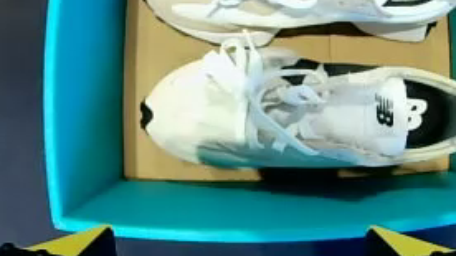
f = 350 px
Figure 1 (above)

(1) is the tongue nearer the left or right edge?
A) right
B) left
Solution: A) right
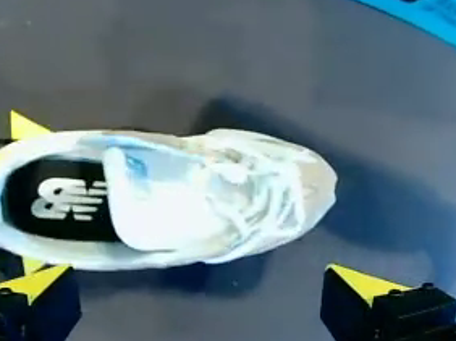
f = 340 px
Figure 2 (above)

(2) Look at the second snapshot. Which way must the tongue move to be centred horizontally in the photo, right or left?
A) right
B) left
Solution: A) right
